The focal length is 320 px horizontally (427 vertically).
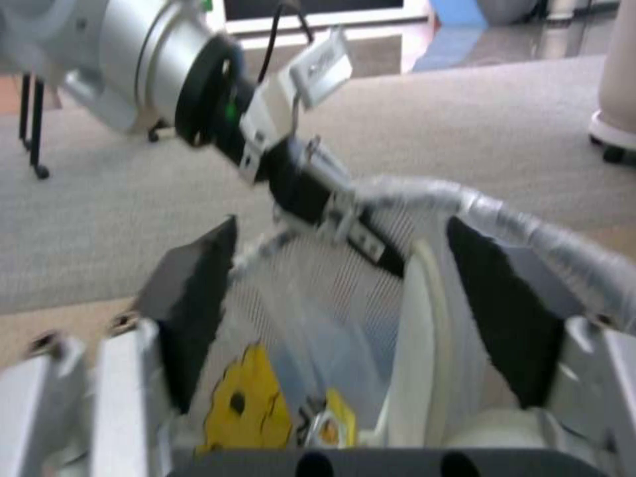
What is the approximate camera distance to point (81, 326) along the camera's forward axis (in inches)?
30.11

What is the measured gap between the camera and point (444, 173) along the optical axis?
129.8cm

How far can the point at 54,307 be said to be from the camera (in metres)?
0.815

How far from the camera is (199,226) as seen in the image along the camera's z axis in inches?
42.36

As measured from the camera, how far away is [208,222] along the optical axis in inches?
42.80

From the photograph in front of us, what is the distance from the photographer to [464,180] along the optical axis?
1242mm
